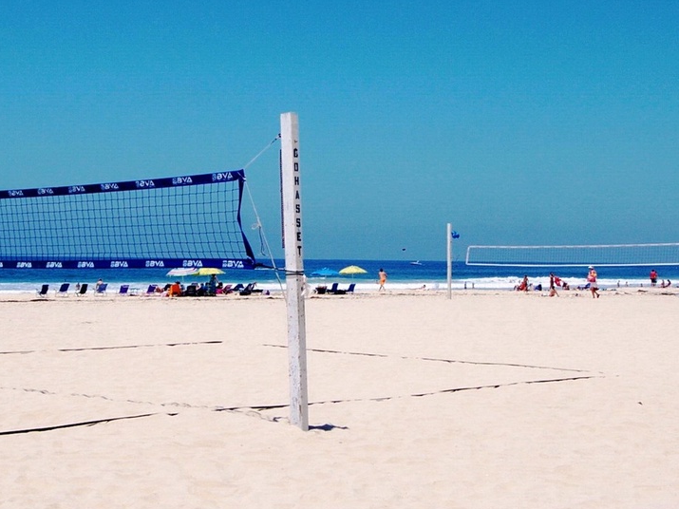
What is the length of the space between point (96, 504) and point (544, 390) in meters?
4.08

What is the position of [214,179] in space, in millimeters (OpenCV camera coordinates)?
(-909, -554, 6637)

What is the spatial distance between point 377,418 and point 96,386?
2.78 m

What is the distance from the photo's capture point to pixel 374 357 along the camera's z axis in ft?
32.3

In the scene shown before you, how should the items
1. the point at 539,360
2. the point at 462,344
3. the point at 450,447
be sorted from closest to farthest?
the point at 450,447
the point at 539,360
the point at 462,344

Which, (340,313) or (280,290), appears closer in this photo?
(340,313)

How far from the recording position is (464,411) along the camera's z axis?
6.39 m

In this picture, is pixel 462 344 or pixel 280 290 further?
pixel 280 290

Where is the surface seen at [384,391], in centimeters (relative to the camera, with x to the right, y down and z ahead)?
(38, 112, 736)

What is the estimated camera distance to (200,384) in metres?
7.78

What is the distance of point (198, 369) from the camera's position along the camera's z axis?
871 centimetres

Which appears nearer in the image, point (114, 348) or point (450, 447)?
point (450, 447)

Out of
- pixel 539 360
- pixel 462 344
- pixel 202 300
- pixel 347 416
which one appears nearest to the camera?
pixel 347 416

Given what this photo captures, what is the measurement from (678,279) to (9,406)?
57.9 metres

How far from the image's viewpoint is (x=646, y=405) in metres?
6.48

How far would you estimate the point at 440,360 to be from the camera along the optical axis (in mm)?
9447

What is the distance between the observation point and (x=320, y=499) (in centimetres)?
436

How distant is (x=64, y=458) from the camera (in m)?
5.16

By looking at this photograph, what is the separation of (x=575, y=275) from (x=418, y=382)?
229 ft

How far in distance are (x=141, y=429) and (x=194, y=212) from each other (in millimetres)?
6107

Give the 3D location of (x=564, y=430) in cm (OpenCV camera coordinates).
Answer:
(147, 115, 573)

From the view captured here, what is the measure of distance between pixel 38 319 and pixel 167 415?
10846 mm

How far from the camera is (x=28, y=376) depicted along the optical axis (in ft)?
27.9
